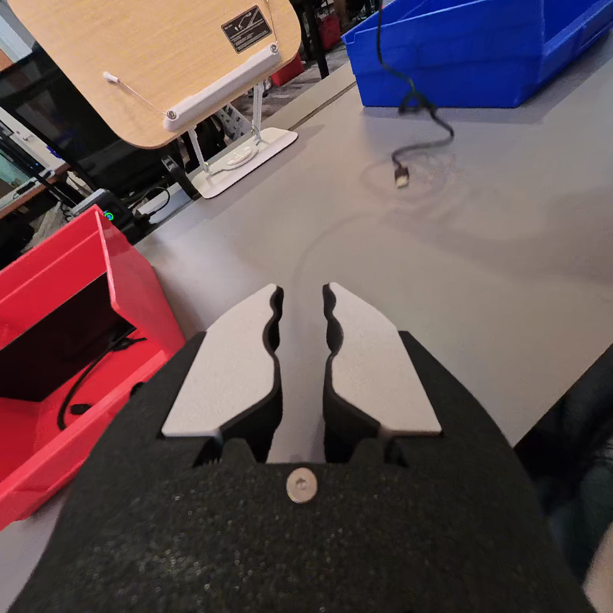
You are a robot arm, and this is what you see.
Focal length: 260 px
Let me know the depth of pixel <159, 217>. About 53.4 centimeters
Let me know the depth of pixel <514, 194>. About 23.3 centimeters
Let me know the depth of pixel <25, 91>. About 111.5 centimeters
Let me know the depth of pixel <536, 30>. About 24.4 centimeters
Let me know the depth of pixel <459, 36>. About 29.4 centimeters
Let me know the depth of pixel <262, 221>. About 37.1 centimeters
